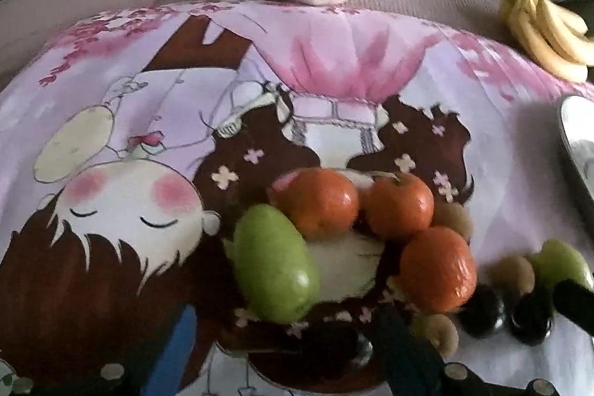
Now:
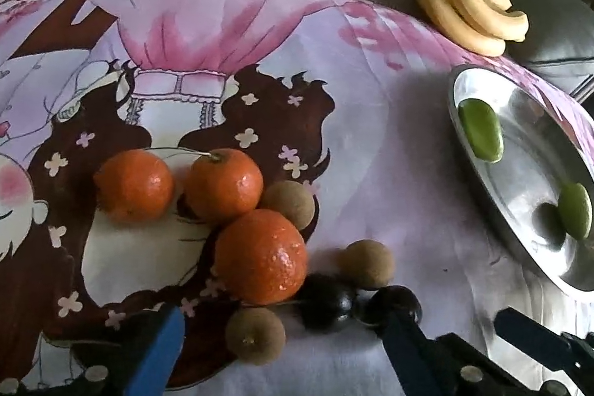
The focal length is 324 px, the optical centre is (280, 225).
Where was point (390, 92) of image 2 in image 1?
[509, 123]
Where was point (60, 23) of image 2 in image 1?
[190, 42]
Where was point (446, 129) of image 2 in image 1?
[557, 158]
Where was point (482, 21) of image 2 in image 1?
[569, 49]
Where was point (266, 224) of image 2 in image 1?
[449, 240]
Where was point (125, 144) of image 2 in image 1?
[295, 163]
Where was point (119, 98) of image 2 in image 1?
[281, 119]
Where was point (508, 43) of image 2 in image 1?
[590, 68]
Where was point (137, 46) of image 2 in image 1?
[285, 70]
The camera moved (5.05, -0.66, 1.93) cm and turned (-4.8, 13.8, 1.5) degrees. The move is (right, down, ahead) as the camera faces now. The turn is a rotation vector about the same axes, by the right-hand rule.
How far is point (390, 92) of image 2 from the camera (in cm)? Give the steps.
Match in image 1: (509, 123)
Lens distortion: too large to triangulate
Depth by eye ≈ 22.7 cm
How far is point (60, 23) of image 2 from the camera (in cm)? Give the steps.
Match in image 1: (190, 42)
Lens distortion: too large to triangulate
Depth by eye ≈ 19.4 cm
